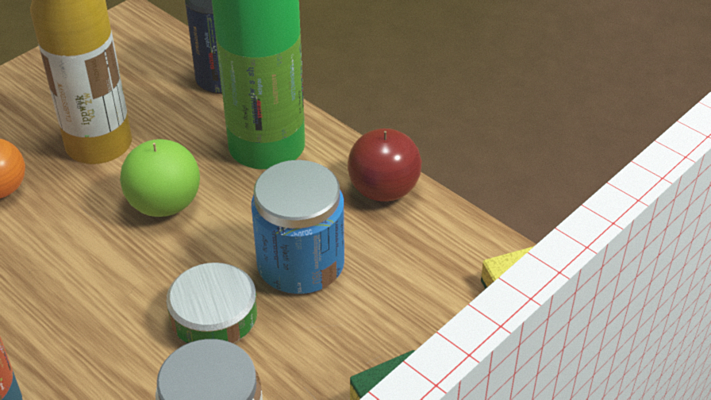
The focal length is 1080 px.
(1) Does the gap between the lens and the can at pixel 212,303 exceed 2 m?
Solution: no
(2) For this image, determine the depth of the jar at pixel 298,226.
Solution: about 1.005 m
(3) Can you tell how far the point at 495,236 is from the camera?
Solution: about 1.129 m
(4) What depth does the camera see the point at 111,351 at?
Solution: about 1.024 m
